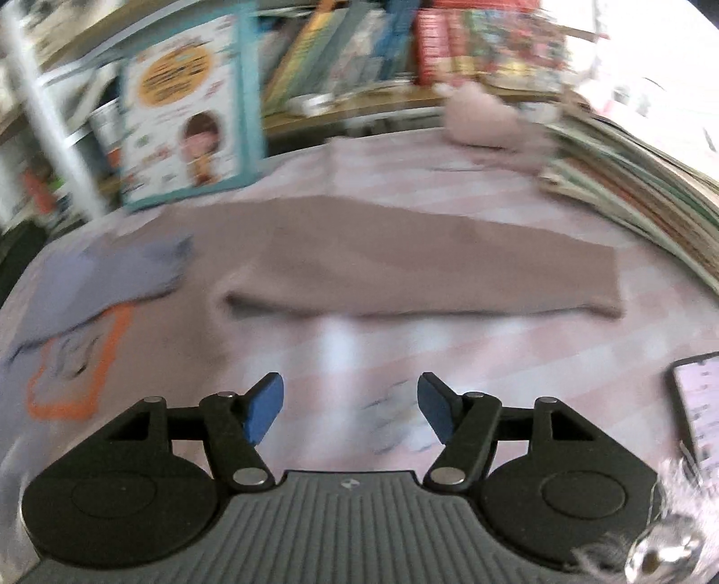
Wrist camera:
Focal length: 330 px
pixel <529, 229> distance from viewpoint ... 245 mm.
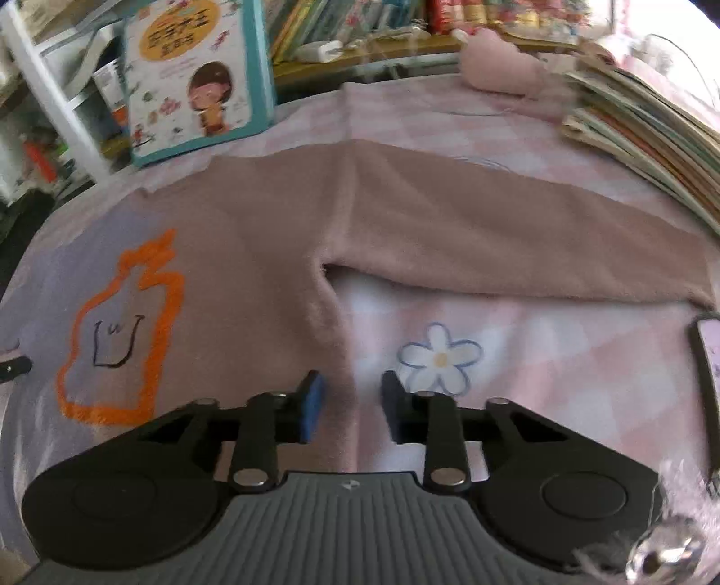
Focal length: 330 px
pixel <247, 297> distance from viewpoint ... 215 mm.
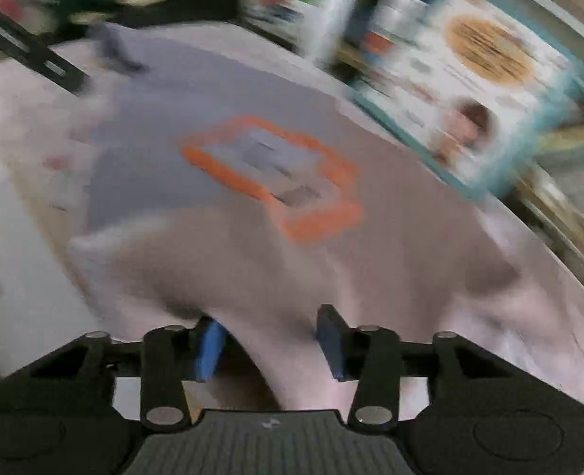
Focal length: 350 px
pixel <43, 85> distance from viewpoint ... 345 mm.
